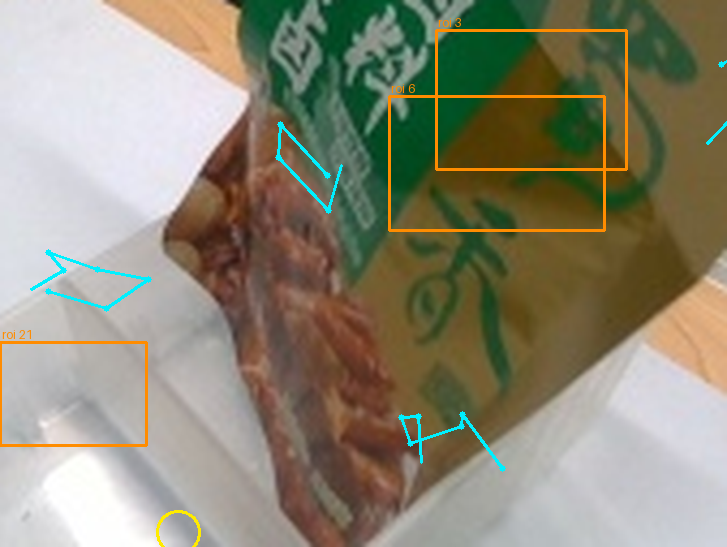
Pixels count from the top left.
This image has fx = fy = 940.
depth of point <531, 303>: 191 mm
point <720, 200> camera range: 147 mm
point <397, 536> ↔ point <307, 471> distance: 74 mm
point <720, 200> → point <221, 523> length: 197 mm
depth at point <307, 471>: 276 mm
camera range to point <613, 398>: 340 mm
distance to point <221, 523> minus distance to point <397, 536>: 86 mm
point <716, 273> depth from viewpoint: 1267 mm
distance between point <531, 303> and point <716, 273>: 1153 mm
